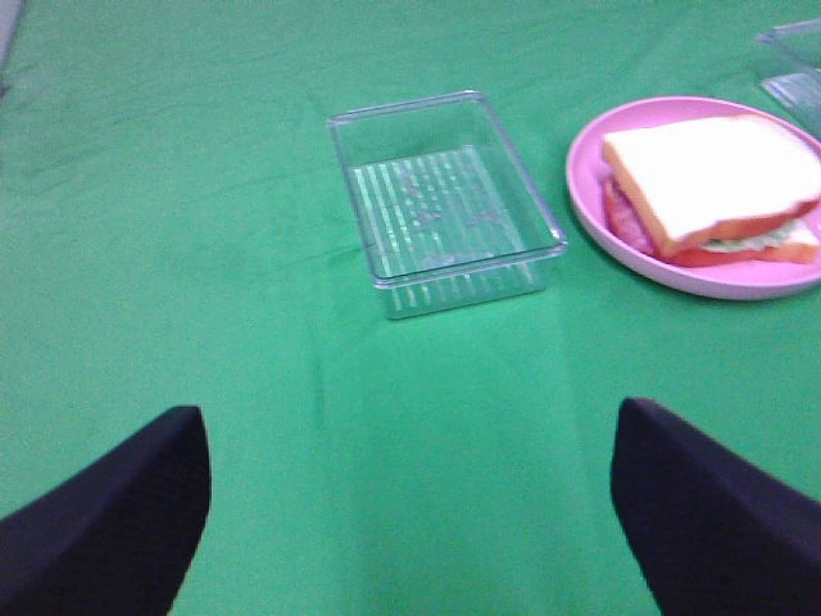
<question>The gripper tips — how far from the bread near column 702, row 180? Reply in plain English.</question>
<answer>The distance from the fingertips to the bread near column 702, row 180 is 40.3cm.</answer>
